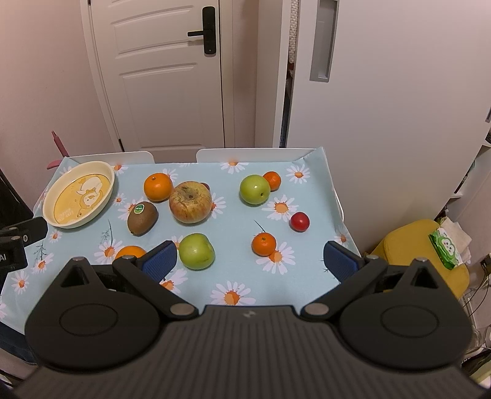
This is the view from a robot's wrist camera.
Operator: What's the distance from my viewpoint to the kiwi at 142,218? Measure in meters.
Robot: ~0.363 m
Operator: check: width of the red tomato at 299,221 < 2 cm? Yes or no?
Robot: no
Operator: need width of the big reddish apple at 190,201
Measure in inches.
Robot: ~2.9 in
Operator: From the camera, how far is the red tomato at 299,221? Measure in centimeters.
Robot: ~37.7 cm
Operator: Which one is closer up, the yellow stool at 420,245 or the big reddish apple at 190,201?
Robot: the big reddish apple
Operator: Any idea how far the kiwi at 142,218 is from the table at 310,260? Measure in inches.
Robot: ~11.4 in
